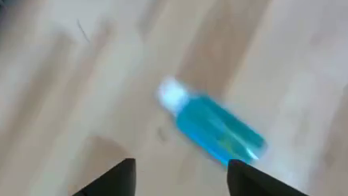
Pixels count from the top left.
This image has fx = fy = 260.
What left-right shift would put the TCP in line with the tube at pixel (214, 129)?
right 0.033 meters

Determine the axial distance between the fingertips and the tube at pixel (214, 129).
0.092 meters

